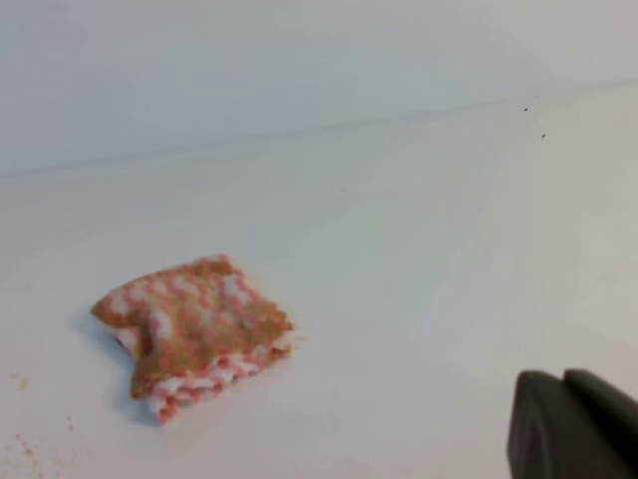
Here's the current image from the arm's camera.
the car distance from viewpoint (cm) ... no car in this image
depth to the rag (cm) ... 35.5
